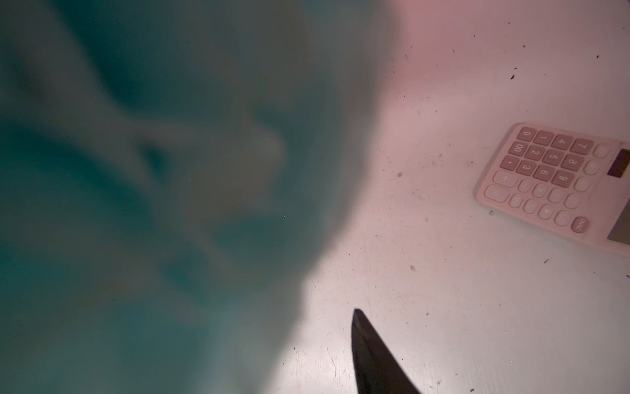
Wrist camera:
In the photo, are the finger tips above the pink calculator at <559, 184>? No.
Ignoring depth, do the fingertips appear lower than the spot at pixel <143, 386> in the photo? No.
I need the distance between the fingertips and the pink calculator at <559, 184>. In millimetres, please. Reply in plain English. The distance separating the pink calculator at <559, 184> from the fingertips is 351 mm.
